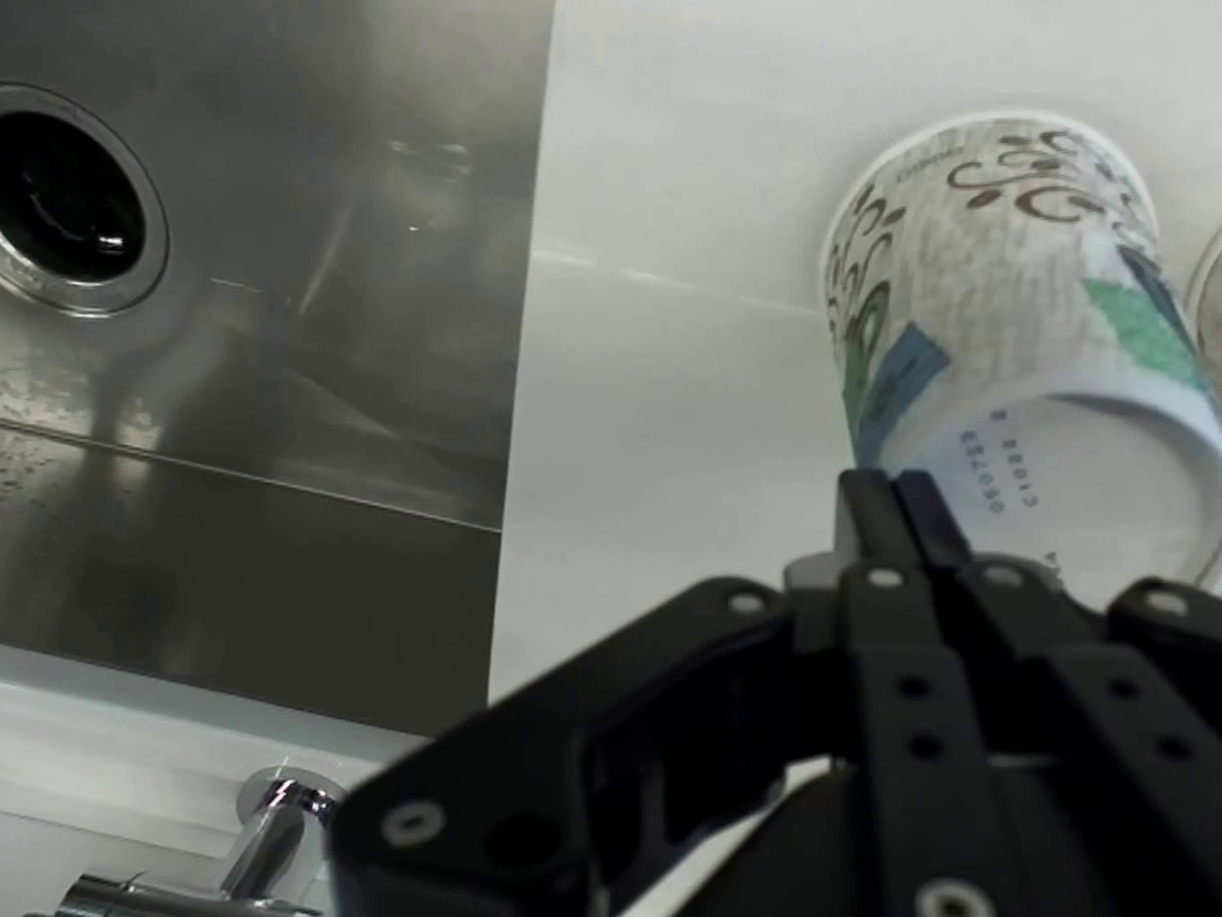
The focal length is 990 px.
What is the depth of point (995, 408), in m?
0.17
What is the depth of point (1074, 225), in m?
0.20
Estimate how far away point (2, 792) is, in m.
0.46
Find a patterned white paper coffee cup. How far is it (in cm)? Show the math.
Position in the image: (1022, 380)
Edges: (850, 433), (1179, 320)
Size in pixels = √((1179 − 850)² + (433 − 320)²) = 348 px
Actual size ≈ 6.4 cm
Depth = focal length × actual size ÷ size in pixels = 990 × 6.4 ÷ 348 = 18.2 cm
